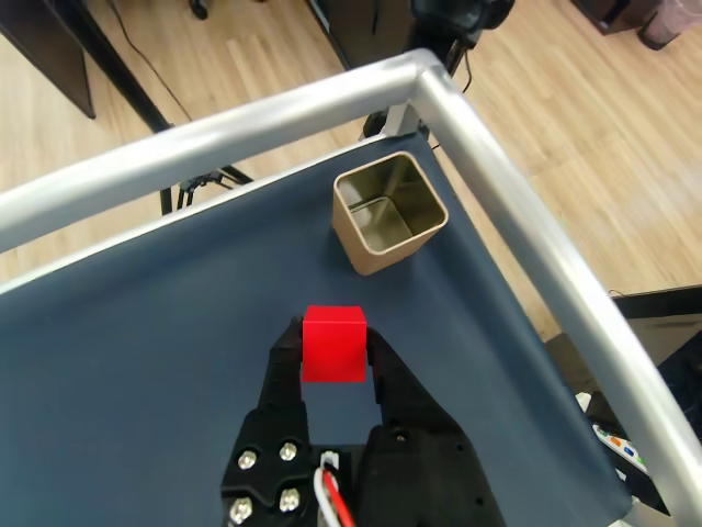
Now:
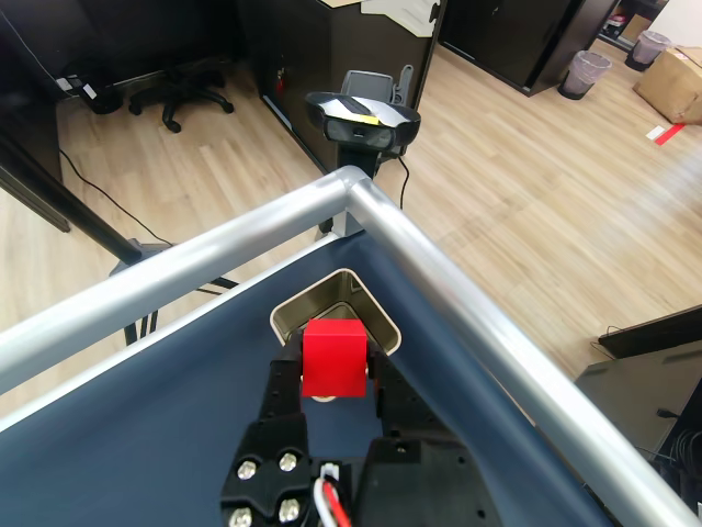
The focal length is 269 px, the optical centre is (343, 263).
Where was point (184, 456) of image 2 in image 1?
[233, 295]
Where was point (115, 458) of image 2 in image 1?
[174, 288]
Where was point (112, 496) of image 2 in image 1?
[172, 316]
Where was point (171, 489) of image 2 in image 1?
[221, 318]
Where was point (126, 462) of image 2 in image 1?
[184, 293]
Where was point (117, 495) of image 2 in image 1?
[176, 316]
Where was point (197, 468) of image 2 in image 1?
[243, 306]
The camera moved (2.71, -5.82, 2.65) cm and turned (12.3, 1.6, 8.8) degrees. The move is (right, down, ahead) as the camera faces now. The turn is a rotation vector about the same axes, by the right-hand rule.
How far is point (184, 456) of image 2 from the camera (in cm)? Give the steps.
Same point in image 1: (233, 295)
Lens distortion: small
With the camera's turn undone = (233, 295) rotated by (-12.3, -1.6, -8.8) degrees = (229, 375)
Parallax in y = 375 − 456 = -81 px
Pixels from centre = 375 − 263 = 112 px
Depth = (focal length × move down − pixels from centre × move ahead) / parallax = (269 × (-5.82) − 112 × 2.65) / (-81) = (-1565.58 − 296.8) / (-81) = -1862.38 / (-81) = 23.0 cm
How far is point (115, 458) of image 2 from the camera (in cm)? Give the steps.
Same point in image 1: (174, 288)
Lens distortion: small
With the camera's turn undone = (174, 288) rotated by (-12.3, -1.6, -8.8) degrees = (164, 378)
Parallax in y = 378 − 458 = -80 px
Pixels from centre = 378 − 263 = 115 px
Depth = (focal length × move down − pixels from centre × move ahead) / parallax = (269 × (-5.82) − 115 × 2.65) / (-80) = (-1565.58 − 304.75) / (-80) = -1870.33 / (-80) = 23.4 cm
